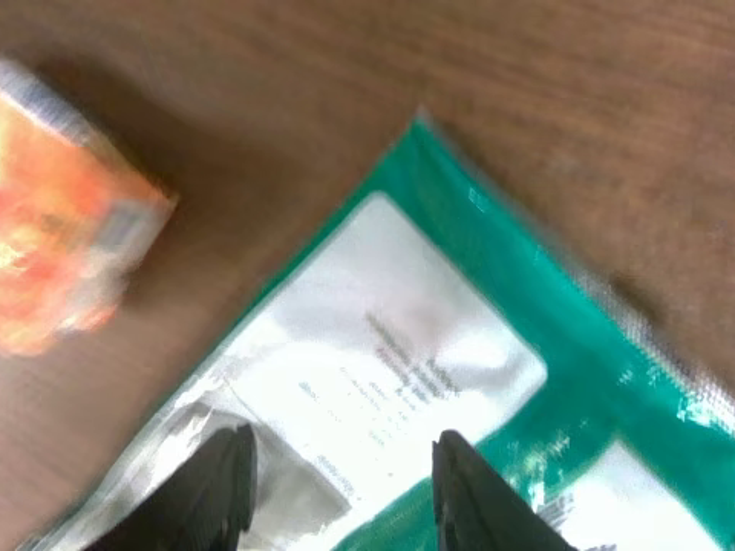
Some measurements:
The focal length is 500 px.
Fingers up or down in cam image for the packet at (23, 215) ... Up.
the packet at (23, 215) lateral side ... Left.
tool tip to the packet at (23, 215) along axis ... 4.5 centimetres.
